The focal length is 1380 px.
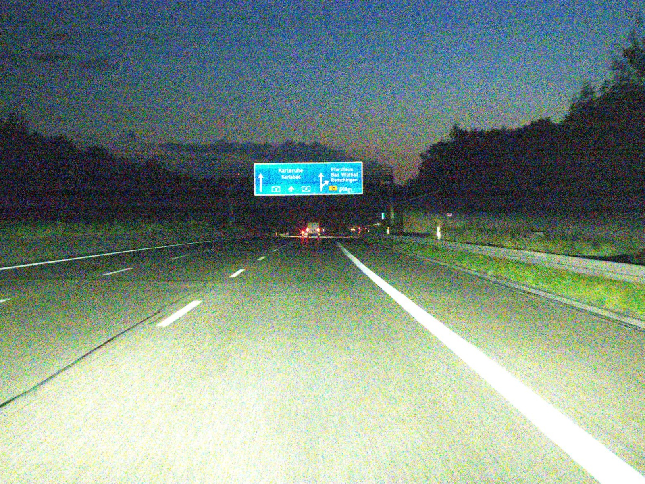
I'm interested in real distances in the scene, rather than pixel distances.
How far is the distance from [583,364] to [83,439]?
715 centimetres

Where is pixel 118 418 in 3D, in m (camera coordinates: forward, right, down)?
(10.51, -1.56, 1.33)

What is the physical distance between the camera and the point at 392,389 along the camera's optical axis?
41.2ft

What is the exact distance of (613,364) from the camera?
15.1 meters

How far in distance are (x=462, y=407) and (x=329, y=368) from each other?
313cm

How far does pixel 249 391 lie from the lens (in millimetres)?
12248

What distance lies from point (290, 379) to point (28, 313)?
377 inches

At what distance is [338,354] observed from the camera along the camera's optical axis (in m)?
15.7

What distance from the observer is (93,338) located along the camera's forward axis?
17.4m

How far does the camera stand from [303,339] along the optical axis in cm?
1780

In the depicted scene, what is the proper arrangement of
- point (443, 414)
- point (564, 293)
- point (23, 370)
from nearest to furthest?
point (443, 414) < point (23, 370) < point (564, 293)

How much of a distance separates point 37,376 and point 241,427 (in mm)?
3668

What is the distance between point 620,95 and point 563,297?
17004 millimetres

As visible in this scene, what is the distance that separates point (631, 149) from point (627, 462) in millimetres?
28109

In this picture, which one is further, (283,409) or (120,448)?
(283,409)

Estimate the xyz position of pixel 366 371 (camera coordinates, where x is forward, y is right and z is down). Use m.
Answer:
(13.89, 0.44, 1.29)

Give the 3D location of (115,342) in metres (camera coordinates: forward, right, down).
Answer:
(16.63, -2.49, 1.21)

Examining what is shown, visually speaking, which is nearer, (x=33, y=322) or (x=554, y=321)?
(x=33, y=322)

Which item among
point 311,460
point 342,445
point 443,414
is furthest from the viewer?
point 443,414

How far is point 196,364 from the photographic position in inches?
572

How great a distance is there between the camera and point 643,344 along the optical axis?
17.6 metres

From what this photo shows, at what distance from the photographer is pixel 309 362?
14.7 meters
